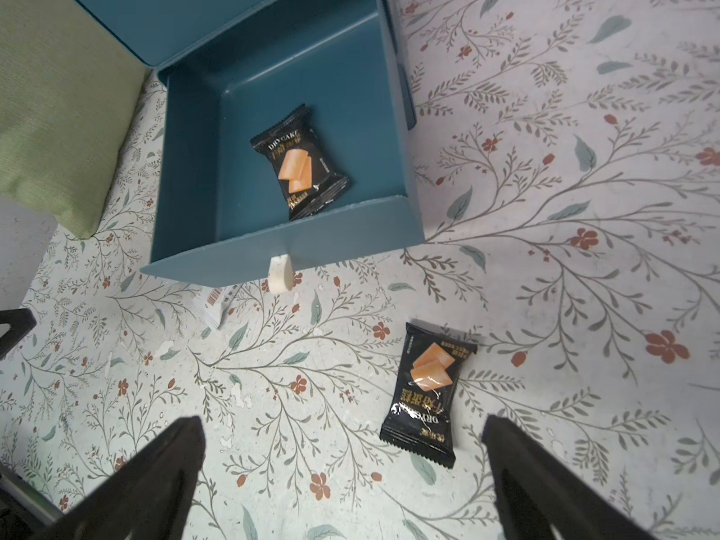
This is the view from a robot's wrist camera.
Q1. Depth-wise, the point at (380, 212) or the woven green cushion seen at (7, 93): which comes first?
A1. Pretty sure it's the point at (380, 212).

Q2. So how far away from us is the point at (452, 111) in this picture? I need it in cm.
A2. 30.2cm.

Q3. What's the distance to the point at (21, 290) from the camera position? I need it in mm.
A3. That's 551mm.

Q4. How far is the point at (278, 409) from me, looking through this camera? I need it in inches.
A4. That's 10.8in.

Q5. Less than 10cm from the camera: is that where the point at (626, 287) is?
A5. No.

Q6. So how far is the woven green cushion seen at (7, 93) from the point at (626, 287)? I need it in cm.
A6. It comes to 71.3cm.

